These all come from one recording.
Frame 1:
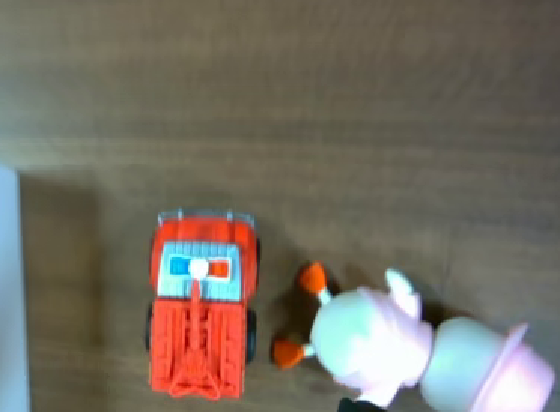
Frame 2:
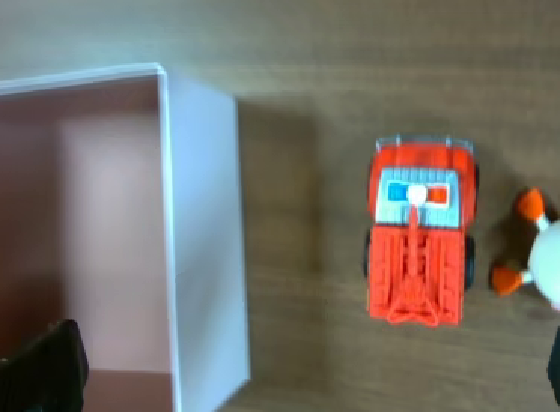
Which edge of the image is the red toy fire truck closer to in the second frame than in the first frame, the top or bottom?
top
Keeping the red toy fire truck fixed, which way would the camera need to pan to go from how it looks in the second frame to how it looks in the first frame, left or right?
right
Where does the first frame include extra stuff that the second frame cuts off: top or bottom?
top
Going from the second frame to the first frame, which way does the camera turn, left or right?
right
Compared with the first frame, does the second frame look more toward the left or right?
left
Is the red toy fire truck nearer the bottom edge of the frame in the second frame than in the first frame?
no
